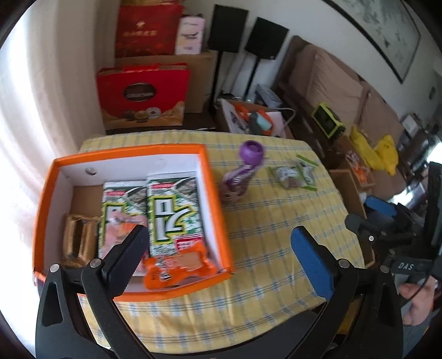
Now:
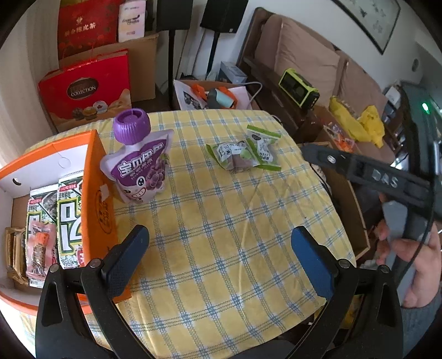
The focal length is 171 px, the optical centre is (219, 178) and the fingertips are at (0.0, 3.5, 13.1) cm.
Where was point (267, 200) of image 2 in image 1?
[308, 211]
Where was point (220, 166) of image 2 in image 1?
[279, 183]
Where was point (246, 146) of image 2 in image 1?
[298, 171]
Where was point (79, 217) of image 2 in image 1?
[178, 212]
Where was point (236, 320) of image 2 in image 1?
[290, 293]
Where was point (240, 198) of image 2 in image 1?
[292, 208]
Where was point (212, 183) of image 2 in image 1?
[274, 196]
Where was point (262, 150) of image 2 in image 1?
[306, 175]
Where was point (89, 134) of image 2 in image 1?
[200, 146]
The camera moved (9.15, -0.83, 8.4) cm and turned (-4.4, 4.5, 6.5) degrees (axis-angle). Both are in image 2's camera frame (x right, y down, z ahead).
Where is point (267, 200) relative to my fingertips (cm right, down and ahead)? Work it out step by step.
Same point in image 1: (308, 211)
Lens distortion: too large to triangulate
Estimated depth ≈ 24.1 cm
Right of the camera ≈ 7.0 cm
Down from the camera ≈ 3.3 cm
From the fingertips = (right, down, depth) − fingertips = (7.0, 3.3, 24.1) − (0.0, 3.5, 13.1) = (7.0, -0.2, 11.0) cm
Would closing now pinch that exact spot? no
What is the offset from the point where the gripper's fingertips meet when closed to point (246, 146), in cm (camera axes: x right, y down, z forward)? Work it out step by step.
Same point in image 1: (298, 171)
Lens distortion: too large to triangulate
Estimated depth ≈ 25.5 cm
Right of the camera = (x − centre x) × depth / focal length = (246 − 219) × 25.5 / 171 = 4.0 cm
Down from the camera = (y − centre y) × depth / focal length = (146 − 178) × 25.5 / 171 = -4.8 cm
From the fingertips = (right, down, depth) − fingertips = (4.0, -4.8, 25.5) − (0.0, 3.5, 13.1) = (4.0, -8.3, 12.4) cm
Would closing now pinch that exact spot? no
